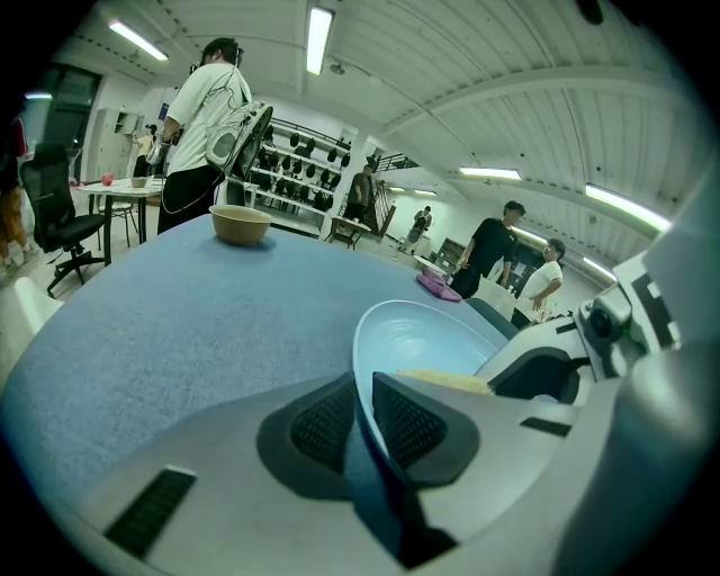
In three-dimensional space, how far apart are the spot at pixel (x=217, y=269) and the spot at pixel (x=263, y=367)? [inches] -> 5.9 inches
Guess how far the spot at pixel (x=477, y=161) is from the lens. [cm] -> 233.6 centimetres
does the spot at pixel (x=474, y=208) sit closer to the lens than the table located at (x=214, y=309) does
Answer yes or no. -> No
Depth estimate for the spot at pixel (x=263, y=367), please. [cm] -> 10.8 centimetres
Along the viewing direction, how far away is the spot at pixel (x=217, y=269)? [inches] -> 6.9 inches
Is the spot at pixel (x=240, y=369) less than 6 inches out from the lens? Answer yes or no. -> Yes
